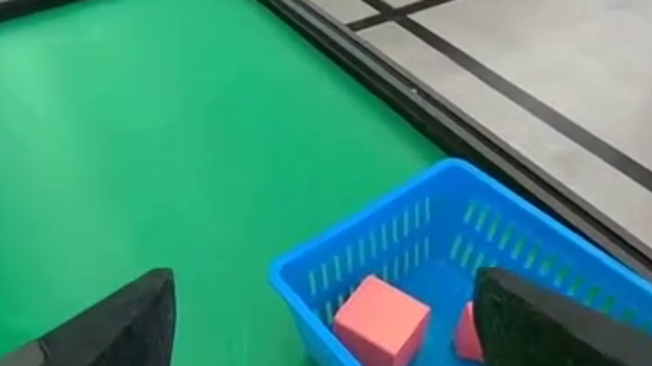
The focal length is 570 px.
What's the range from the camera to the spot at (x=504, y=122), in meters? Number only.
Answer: 1.671
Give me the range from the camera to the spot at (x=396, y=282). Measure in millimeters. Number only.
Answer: 283
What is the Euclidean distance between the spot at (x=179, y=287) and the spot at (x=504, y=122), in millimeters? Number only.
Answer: 1516
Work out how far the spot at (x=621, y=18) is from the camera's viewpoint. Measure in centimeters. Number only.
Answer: 213.5
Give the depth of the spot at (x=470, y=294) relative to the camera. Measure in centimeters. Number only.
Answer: 28.2
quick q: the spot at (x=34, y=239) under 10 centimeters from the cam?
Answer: no
